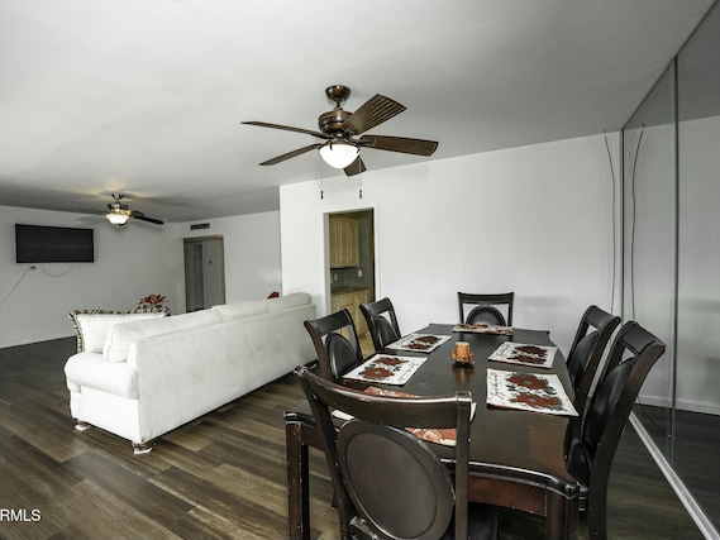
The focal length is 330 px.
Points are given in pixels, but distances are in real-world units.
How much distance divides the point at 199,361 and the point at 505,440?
2416 millimetres

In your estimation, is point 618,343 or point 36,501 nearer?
point 618,343

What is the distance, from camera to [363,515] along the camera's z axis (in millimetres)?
981

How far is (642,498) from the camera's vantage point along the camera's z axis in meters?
1.84

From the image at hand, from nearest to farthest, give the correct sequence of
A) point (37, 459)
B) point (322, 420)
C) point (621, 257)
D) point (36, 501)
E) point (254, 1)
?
point (322, 420) → point (254, 1) → point (36, 501) → point (37, 459) → point (621, 257)

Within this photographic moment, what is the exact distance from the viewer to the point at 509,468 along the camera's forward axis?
2.96 ft

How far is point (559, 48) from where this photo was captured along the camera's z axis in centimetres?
184

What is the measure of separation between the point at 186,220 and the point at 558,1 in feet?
26.9

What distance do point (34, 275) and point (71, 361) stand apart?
15.6ft

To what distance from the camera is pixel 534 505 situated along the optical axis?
35.4 inches

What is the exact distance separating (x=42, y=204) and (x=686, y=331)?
8.22 metres

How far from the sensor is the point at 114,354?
92.7 inches

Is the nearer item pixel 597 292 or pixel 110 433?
pixel 110 433

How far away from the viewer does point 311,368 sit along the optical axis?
3.93 meters

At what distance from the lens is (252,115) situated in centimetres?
253

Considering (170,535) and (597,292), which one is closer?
(170,535)

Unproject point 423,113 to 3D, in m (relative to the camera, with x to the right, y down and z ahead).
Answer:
(0.49, -1.22, 2.60)

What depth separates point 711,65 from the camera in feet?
5.70

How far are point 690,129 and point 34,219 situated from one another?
8.67m

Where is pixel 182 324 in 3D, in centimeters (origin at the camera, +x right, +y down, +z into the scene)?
(-144, 44, 266)

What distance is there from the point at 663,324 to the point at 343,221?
4202 millimetres

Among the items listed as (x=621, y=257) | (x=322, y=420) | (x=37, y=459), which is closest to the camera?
(x=322, y=420)

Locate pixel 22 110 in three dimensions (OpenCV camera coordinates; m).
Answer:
(-2.40, -1.13, 2.31)
